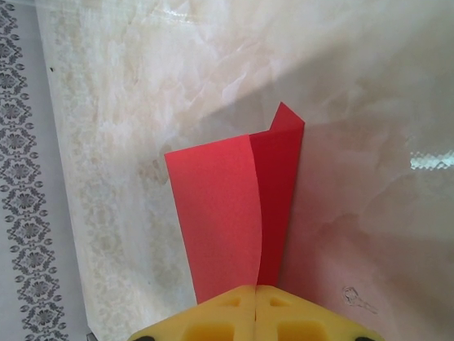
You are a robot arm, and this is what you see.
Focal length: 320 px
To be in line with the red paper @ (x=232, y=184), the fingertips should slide 10 mm left.
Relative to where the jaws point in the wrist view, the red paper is 15 mm up.
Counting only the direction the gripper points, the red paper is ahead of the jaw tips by 47 mm.
